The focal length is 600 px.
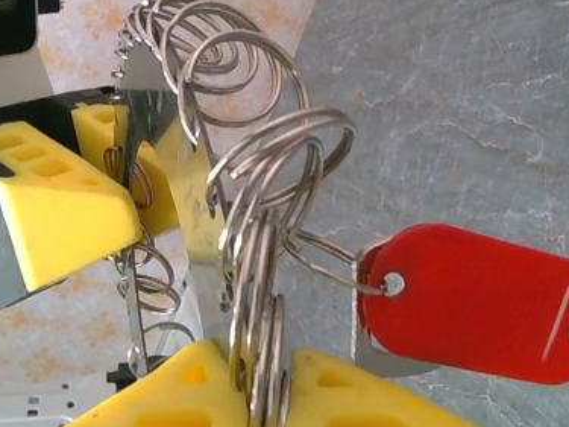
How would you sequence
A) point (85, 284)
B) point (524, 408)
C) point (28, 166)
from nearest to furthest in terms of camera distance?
point (28, 166) < point (524, 408) < point (85, 284)

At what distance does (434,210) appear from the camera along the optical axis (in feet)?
1.45

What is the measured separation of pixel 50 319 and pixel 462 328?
31.50 inches

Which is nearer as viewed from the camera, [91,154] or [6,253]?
[6,253]

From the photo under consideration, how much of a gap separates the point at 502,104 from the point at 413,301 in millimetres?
322

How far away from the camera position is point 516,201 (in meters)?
0.38

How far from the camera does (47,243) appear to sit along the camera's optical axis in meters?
0.16

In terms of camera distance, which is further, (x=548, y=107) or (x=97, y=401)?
(x=97, y=401)

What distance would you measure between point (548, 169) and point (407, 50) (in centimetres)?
19.5

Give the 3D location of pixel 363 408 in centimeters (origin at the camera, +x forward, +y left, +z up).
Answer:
(7.5, -1.0, -2.3)

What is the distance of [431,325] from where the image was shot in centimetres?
11.9

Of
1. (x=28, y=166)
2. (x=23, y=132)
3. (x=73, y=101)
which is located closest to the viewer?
(x=28, y=166)

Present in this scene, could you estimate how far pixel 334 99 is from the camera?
0.60 metres

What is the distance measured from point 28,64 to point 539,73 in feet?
1.02

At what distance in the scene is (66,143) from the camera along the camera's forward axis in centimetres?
21.5

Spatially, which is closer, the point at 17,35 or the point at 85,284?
the point at 17,35

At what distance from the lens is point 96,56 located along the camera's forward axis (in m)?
0.70

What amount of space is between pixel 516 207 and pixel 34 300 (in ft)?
2.16

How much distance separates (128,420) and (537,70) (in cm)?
37.7

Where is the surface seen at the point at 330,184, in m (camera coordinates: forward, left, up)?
(0.576, -0.044, 0.029)

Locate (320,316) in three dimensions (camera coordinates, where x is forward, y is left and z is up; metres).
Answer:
(0.548, -0.033, -0.092)

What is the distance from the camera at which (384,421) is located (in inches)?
2.89

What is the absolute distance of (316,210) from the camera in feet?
1.93
